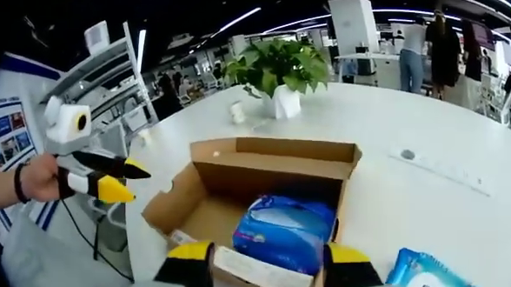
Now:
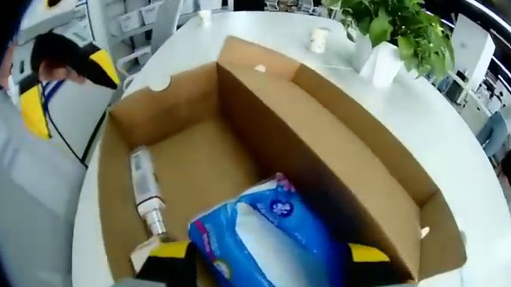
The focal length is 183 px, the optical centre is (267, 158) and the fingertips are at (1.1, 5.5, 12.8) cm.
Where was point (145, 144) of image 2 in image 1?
[176, 228]
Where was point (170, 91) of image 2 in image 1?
[175, 189]
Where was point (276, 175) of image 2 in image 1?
[258, 196]
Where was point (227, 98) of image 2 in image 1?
[209, 181]
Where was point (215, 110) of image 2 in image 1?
[206, 192]
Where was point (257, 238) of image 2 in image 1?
[268, 214]
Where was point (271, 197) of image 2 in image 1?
[261, 202]
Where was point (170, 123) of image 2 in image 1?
[183, 210]
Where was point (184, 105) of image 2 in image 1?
[187, 195]
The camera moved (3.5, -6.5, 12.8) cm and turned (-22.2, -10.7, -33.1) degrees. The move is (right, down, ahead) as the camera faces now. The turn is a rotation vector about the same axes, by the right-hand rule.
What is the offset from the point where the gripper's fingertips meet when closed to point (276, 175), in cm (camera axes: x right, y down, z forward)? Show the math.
Same point in image 1: (258, 196)
Lens distortion: small
Without the rotation = (258, 196) rotated by (22.2, 10.7, 33.1) degrees = (292, 127)
Disparity in y = 127 − 175 = -48 px
Pixels from centre = 127 − 158 = -31 px
Depth = (focal length × move down − pixels from centre × move ahead) / disparity = (183 × (-6.5) − (-31) × 12.8) / (-48) = (-1189.5 − (-396.8)) / (-48) = -792.7 / (-48) = 16.5 cm
Right of the camera = (x − centre x) × depth / focal length = (276 − 267) × 16.5 / 183 = 0.8 cm
Down from the camera = (y − centre y) × depth / focal length = (175 − 158) × 16.5 / 183 = 1.5 cm
Offset = (right, down, depth) − fingertips = (0.8, 1.5, 16.5) − (1.1, 5.5, 12.8) = (-0.3, -4.0, 3.7) cm
Would closing now pinch that exact spot? no
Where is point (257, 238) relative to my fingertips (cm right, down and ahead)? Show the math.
Same point in image 1: (268, 214)
Lens distortion: small
Without the rotation = (268, 214) rotated by (22.2, 10.7, 33.1) degrees = (290, 147)
Disparity in y = 147 − 238 = -91 px
Pixels from centre = 147 − 158 = -11 px
Depth = (focal length × move down − pixels from centre × move ahead) / disparity = (183 × (-6.5) − (-11) × 12.8) / (-91) = (-1189.5 − (-140.8)) / (-91) = -1048.7 / (-91) = 11.5 cm
Right of the camera ≈ -0.7 cm
Down from the camera ≈ 5.3 cm
Offset = (right, down, depth) − fingertips = (-0.7, 5.3, 11.5) − (1.1, 5.5, 12.8) = (-1.8, -0.2, -1.3) cm
Would closing now pinch that exact spot? yes
